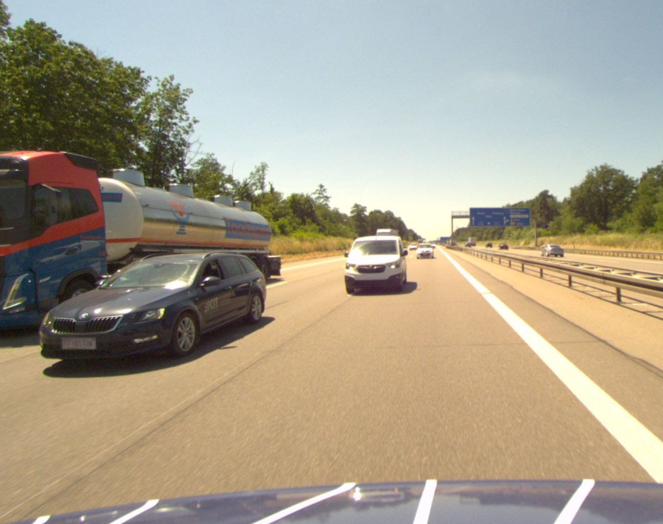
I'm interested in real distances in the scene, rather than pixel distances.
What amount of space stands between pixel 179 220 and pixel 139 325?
883cm

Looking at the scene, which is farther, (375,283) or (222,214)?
(222,214)

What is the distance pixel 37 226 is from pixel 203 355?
15.7 ft

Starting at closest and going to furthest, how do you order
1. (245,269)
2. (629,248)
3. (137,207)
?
(245,269), (137,207), (629,248)

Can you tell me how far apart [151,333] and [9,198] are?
23.2 ft

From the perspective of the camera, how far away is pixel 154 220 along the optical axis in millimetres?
13967

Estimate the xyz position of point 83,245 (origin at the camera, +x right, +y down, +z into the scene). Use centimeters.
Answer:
(-501, -38, 1126)

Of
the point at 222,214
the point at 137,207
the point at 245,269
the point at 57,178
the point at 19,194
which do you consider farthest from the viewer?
the point at 222,214

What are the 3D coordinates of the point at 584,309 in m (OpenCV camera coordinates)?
(5.72, 1.09, 9.49)

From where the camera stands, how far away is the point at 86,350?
6794mm

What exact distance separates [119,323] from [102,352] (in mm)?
387

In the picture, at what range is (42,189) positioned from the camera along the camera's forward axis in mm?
10412

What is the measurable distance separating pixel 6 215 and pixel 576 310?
42.5ft

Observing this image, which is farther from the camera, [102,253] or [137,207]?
[137,207]

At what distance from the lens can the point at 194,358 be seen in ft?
24.4

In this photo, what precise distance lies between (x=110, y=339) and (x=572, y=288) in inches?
492

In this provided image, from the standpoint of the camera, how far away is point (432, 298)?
42.1 ft

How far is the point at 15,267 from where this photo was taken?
10.1 meters

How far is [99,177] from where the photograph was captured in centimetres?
1191

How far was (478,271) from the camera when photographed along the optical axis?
22.8m

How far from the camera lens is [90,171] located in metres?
11.6

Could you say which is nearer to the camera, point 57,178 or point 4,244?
point 4,244

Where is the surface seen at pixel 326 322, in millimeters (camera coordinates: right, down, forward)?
(29, 1300, 10245)
